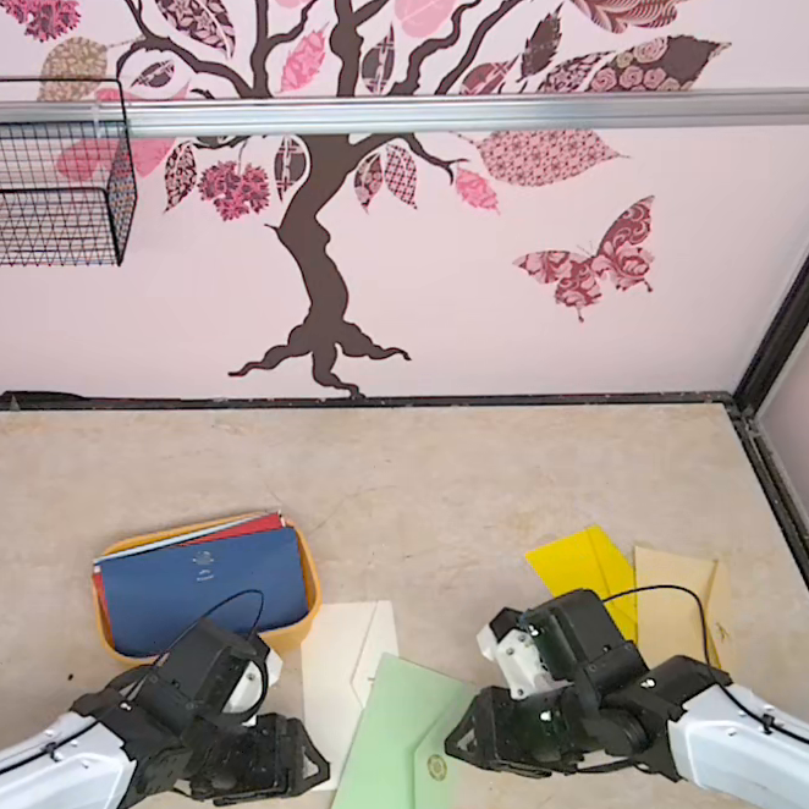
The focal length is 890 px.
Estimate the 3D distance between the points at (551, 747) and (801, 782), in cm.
23.5
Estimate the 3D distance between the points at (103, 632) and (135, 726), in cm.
32.0
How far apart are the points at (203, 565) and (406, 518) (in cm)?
28.0
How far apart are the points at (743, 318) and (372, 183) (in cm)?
54.4
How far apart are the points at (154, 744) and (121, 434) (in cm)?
65.0
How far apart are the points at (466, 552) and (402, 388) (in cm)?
29.3
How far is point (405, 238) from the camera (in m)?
1.099
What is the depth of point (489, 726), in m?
0.758
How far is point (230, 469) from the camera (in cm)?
117.9
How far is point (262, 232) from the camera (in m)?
1.098
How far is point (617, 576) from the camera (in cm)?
105.4
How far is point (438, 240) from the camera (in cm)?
110.5
